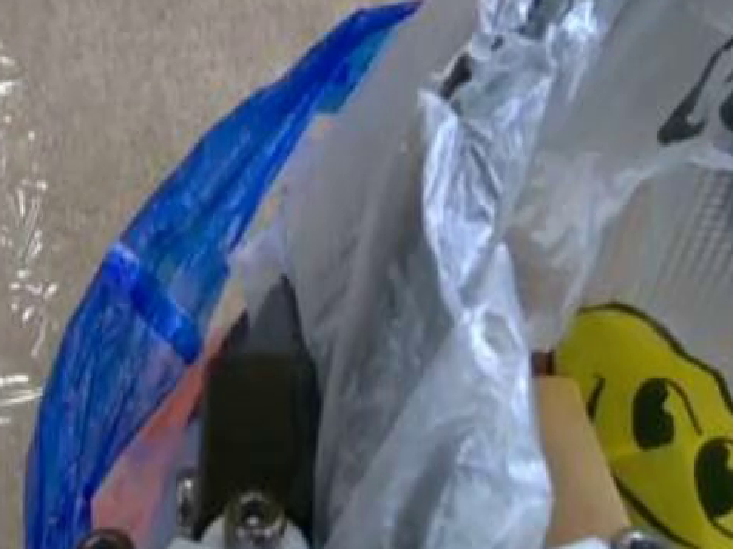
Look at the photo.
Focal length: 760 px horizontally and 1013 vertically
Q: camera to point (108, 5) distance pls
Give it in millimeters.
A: 523
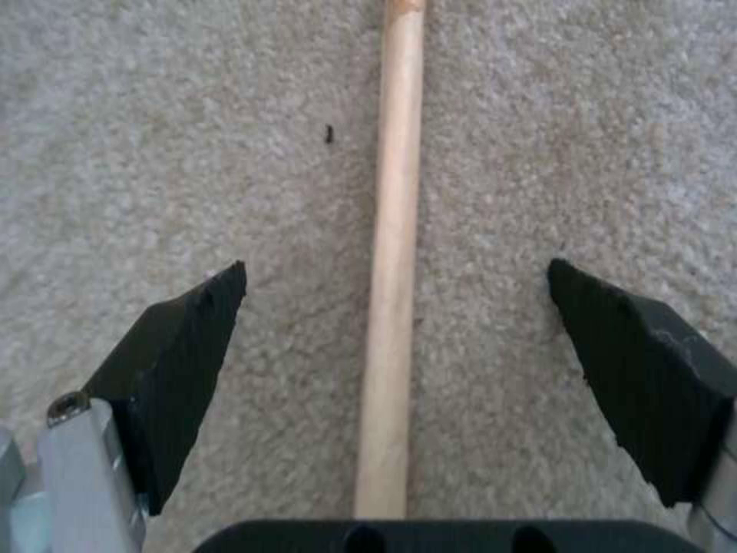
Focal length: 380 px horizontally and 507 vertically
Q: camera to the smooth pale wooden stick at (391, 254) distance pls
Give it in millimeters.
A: 116
